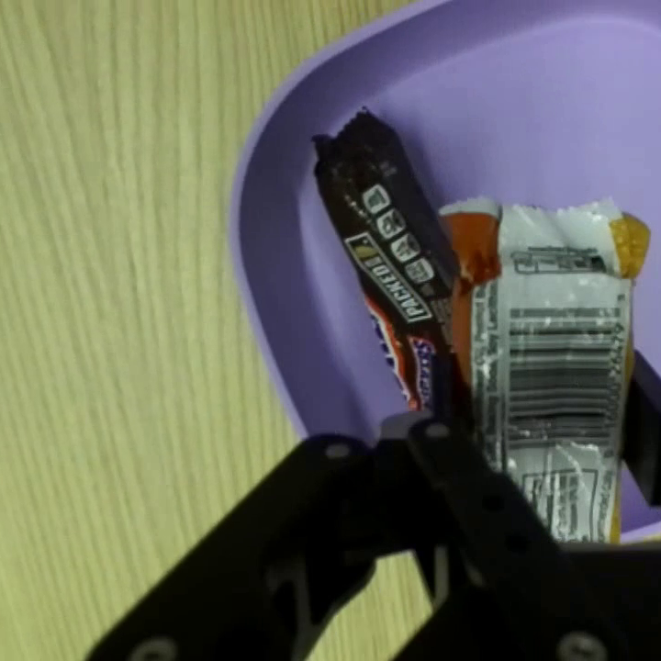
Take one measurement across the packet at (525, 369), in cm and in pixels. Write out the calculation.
True span ≈ 3.7 cm
Endpoints: (459, 369), (630, 371)
Apparent span = sqrt((630 - 459)^2 + (371 - 369)^2) = 171 px
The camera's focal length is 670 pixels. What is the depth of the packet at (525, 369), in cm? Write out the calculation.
Depth = focal length * true span / apparent span = 670 * 3.7 / 171 = 14.5 cm
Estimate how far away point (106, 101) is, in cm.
22.7
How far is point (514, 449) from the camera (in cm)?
14.8
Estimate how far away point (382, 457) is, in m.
0.123
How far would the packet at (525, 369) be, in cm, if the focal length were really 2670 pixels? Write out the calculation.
Depth = focal length * true span / apparent span = 2670 * 3.7 / 171 = 57.8 cm
